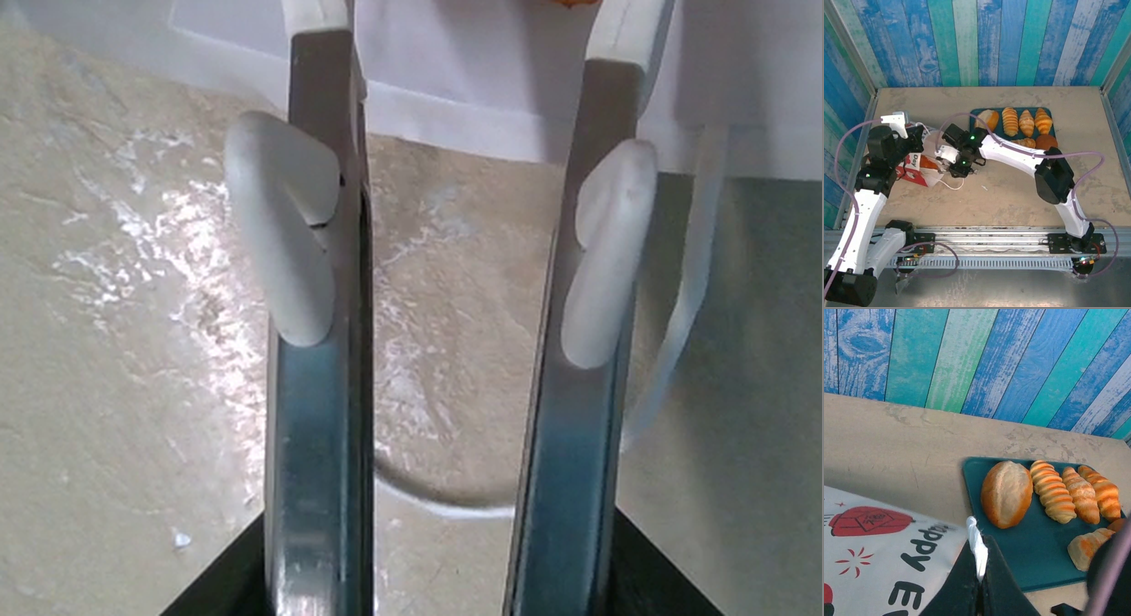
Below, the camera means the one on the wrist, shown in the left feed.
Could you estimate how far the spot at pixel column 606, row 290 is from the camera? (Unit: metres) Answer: 0.069 m.
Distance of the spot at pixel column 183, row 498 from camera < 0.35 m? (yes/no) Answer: Yes.
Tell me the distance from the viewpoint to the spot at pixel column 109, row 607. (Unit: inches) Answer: 7.7 in.
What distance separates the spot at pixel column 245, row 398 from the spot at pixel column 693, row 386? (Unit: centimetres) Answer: 10.9 cm.
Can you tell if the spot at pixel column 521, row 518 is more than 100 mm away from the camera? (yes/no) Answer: No.
